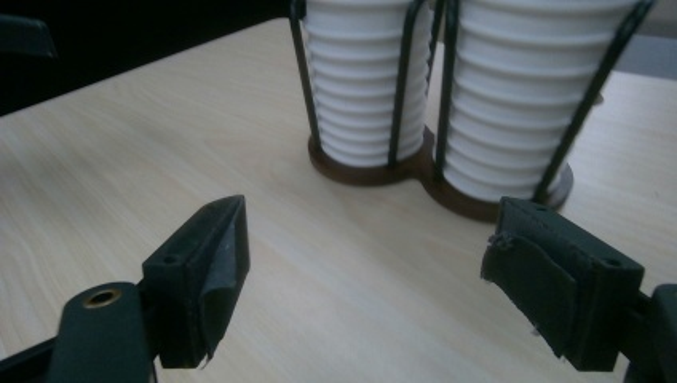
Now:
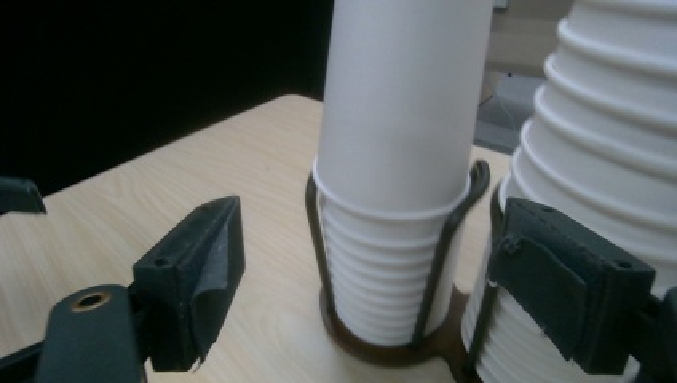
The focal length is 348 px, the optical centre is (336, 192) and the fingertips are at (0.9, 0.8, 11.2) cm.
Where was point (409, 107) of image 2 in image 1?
out of view
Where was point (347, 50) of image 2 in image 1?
out of view
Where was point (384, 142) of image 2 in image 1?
out of view
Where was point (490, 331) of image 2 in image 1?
[449, 138]
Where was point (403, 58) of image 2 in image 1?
out of view
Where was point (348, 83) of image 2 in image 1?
out of view
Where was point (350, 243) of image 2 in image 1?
[330, 65]
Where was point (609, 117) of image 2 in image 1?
out of view
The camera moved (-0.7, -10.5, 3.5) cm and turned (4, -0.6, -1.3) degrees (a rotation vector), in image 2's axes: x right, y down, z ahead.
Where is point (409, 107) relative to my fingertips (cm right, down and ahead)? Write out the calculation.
Match in image 1: out of view, so can't triangulate
Depth by eye ≈ 15.4 cm
Right of the camera = (x − centre x) × depth ÷ focal length = (409 − 336) × 15.4 ÷ 348 = 3.2 cm
Down from the camera = (y − centre y) × depth ÷ focal length = (107 − 192) × 15.4 ÷ 348 = -3.8 cm
From the fingertips = (right, down, depth) − fingertips = (3.2, -3.8, 15.4) − (0.9, 0.8, 11.2) = (2.3, -4.6, 4.2) cm
Is that point where the fingertips would close? no
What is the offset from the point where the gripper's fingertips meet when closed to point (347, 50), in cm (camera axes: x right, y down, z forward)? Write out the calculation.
Match in image 1: out of view, so can't triangulate
Depth by eye ≈ 15.4 cm
Right of the camera = (x − centre x) × depth ÷ focal length = (347 − 336) × 15.4 ÷ 348 = 0.5 cm
Down from the camera = (y − centre y) × depth ÷ focal length = (50 − 192) × 15.4 ÷ 348 = -6.3 cm
From the fingertips = (right, down, depth) − fingertips = (0.5, -6.3, 15.4) − (0.9, 0.8, 11.2) = (-0.4, -7.1, 4.2) cm
Is that point where the fingertips would close? no
